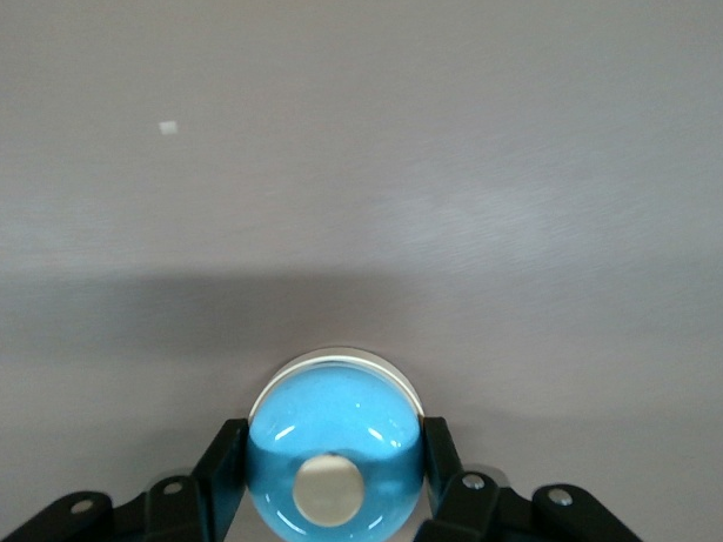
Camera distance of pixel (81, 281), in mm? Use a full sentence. Pixel (81, 281) has a depth from the camera of 167mm.
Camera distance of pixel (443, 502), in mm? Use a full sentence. Pixel (443, 502) has a depth from the camera of 105mm.
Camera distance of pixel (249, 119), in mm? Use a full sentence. Pixel (249, 119) has a depth from the camera of 167mm.
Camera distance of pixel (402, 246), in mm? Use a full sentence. Pixel (402, 246) has a depth from the camera of 167mm.
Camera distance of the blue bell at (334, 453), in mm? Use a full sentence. The blue bell at (334, 453) has a depth from the camera of 126mm.
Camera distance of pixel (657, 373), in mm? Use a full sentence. Pixel (657, 373) has a depth from the camera of 167mm.
